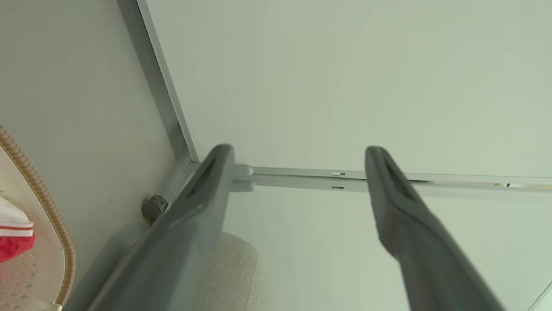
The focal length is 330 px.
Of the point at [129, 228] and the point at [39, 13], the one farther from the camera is the point at [129, 228].
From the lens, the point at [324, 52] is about 678 mm away.
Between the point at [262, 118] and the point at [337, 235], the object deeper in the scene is the point at [337, 235].
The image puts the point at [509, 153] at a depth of 771 mm.
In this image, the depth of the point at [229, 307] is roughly 599 mm.
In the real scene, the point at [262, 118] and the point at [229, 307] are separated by 430 mm, point to point.
